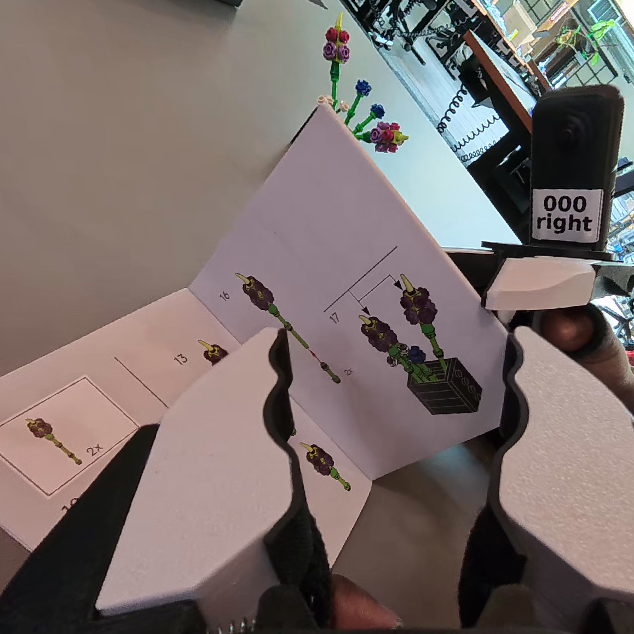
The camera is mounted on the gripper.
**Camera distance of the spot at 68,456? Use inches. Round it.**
Approx. 6 in

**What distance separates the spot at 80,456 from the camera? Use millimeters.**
Approx. 145 mm

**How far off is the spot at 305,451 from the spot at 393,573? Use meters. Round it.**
Approx. 0.07 m

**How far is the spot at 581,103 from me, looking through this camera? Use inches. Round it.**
Approx. 8 in

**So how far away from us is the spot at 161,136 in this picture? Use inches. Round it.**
Approx. 10 in

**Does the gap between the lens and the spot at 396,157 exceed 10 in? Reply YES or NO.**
YES

